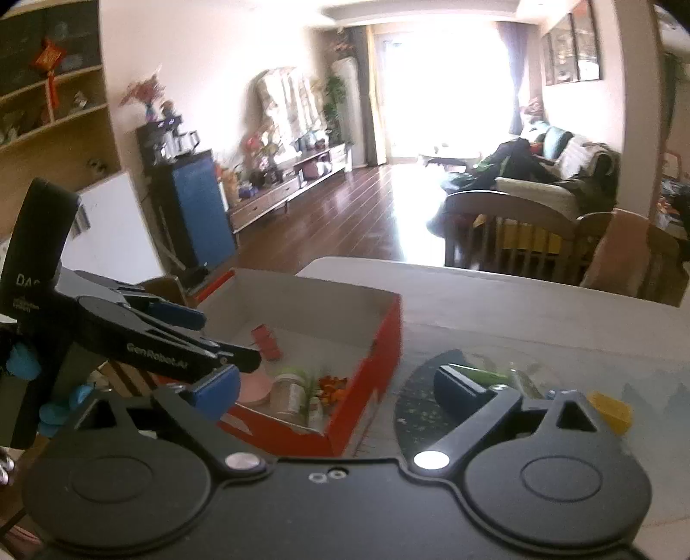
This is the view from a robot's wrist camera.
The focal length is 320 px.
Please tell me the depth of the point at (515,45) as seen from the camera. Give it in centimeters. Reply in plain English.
The distance between the lens and the point at (515,45) is 299 cm.
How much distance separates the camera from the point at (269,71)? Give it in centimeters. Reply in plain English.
The point at (269,71) sits 294 cm from the camera.
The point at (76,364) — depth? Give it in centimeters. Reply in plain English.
The distance from the camera to the point at (76,364) is 16 cm.
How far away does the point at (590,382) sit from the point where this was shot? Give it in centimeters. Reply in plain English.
The point at (590,382) sits 35 cm from the camera.
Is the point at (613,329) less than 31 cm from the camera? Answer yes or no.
No.
